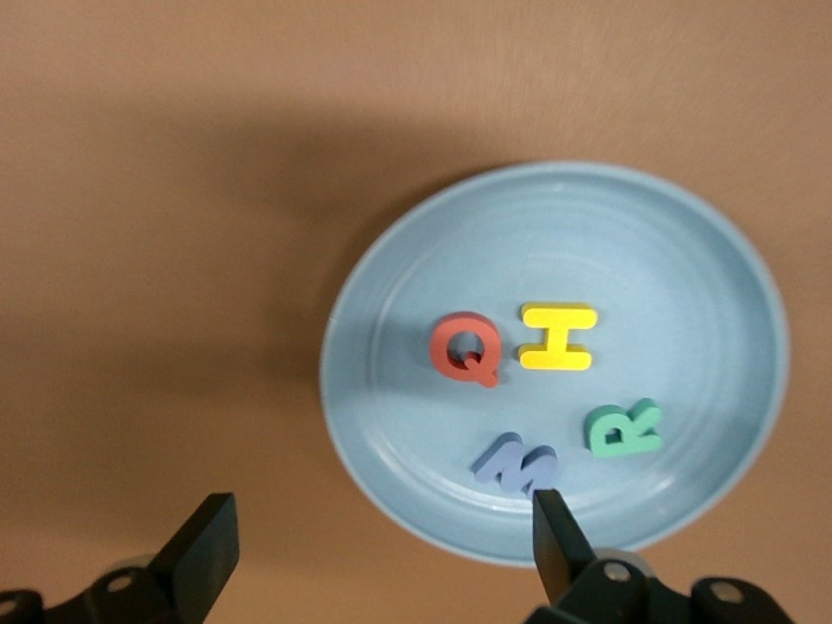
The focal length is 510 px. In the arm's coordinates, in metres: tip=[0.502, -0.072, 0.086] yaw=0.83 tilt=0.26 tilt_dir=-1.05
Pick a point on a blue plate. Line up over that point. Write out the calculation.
Blue plate: at (689, 334)
Going straight down, the gripper lands at: (407, 379)
Gap right in the picture ≈ 0.126 m
Gap up in the picture ≈ 0.025 m
Picture right, in the arm's axes = (cos(yaw), sin(yaw)) = (cos(0.83), sin(0.83)) = (0.675, 0.738)
Picture up, in the arm's axes = (-sin(yaw), cos(yaw)) = (-0.738, 0.675)
Move = gap right × picture right + gap up × picture up = 0.126 × (0.675, 0.738) + 0.025 × (-0.738, 0.675) = (0.067, 0.110) m
Goal = tip + move = (0.502, -0.072) + (0.067, 0.110) = (0.569, 0.038) m
Length of the move = √(0.067² + 0.110²) = 0.129 m
Lined up before the move (within 0.02 m)? 0.129 ≥ 0.02, so no
